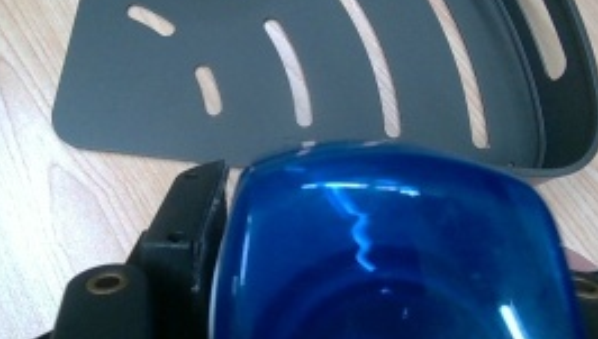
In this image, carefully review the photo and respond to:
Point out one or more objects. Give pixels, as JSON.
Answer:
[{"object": "blue-capped bottle", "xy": [392, 292]}]

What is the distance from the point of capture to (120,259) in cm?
19.7

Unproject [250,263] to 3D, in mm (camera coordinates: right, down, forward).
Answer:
(-7, 13, 66)

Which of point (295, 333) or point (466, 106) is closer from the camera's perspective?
point (295, 333)

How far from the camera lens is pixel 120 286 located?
0.072 m

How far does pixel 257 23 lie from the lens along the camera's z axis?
233 millimetres

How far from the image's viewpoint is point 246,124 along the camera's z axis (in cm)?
21.9

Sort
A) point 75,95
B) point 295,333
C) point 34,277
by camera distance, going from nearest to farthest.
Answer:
point 295,333
point 34,277
point 75,95

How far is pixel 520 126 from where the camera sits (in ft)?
0.767

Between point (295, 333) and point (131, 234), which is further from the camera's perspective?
point (131, 234)

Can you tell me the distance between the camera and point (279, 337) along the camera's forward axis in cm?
6.4

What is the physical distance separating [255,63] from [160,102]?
1.85 inches

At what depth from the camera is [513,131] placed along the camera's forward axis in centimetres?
23.3

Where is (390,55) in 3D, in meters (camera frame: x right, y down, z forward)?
(0.043, -0.054, 0.237)

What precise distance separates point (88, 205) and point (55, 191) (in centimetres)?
1.6

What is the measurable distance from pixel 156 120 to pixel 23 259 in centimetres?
8.0

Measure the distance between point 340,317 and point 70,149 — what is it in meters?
0.179

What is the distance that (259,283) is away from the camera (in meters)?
0.066
